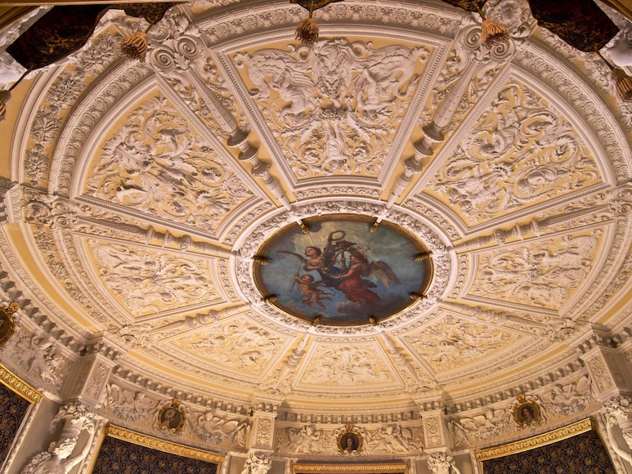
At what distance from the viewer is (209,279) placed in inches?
392

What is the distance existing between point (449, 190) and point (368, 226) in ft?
5.39

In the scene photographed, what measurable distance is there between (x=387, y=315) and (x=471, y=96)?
5292 mm

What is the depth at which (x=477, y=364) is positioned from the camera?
11.5m

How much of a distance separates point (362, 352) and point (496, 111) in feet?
21.8

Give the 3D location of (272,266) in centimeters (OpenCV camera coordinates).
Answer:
(-84, 59, 987)

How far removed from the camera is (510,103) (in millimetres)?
7033

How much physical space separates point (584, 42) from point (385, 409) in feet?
33.7

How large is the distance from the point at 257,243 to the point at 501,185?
4497 mm

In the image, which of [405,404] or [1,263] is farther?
[405,404]

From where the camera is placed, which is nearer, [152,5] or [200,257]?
[152,5]

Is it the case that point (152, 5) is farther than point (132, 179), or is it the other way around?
point (132, 179)

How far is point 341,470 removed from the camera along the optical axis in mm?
11843

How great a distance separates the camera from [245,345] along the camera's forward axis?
1146 centimetres

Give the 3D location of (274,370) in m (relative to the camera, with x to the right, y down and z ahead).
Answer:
(-1.00, 3.25, 12.13)

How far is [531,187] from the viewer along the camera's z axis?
26.6 ft

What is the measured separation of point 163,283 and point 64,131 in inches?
141

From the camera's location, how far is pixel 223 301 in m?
10.4

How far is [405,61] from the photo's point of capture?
6685mm

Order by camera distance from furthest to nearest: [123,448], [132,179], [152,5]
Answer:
[123,448] → [132,179] → [152,5]

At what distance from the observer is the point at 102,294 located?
9872 mm

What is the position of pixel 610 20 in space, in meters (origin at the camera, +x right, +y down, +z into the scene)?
(2.65, -1.95, 4.33)

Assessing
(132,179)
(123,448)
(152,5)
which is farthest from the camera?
(123,448)
